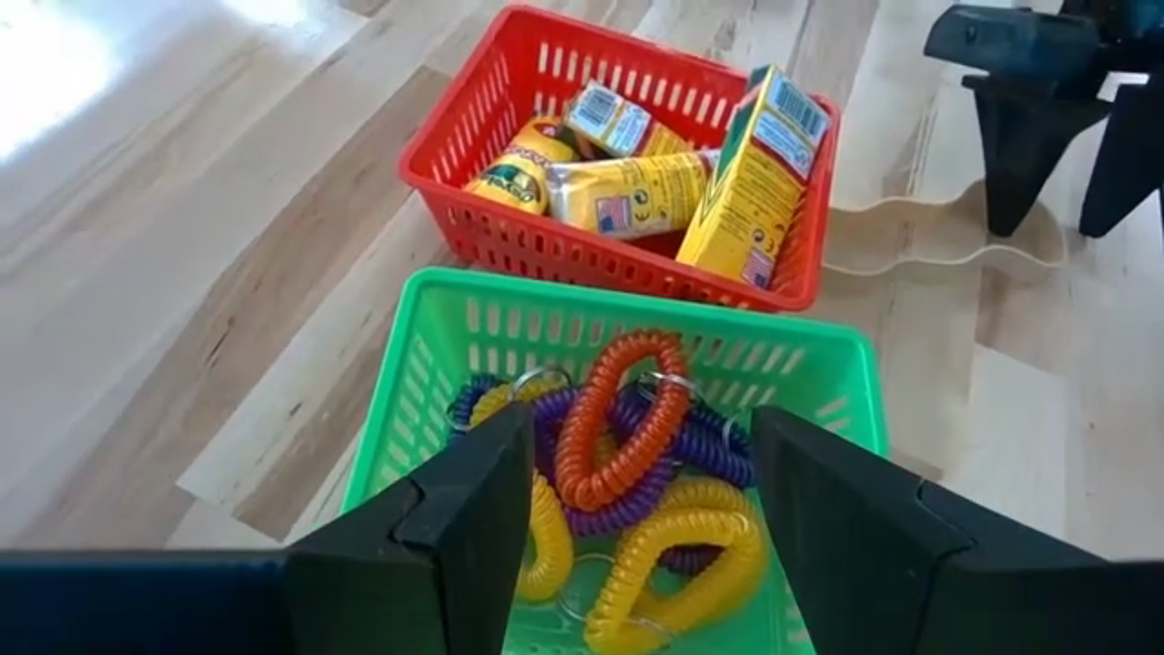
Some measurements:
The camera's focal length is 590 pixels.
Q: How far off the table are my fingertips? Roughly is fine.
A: 11 centimetres
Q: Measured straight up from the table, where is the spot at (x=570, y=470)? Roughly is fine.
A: 5 centimetres
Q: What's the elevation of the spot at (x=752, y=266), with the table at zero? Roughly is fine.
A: 4 centimetres
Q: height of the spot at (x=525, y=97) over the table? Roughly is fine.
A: 2 centimetres
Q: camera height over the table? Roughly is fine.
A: 22 centimetres
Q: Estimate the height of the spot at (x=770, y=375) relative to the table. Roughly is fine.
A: 3 centimetres
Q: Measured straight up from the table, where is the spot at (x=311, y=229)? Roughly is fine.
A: 0 centimetres
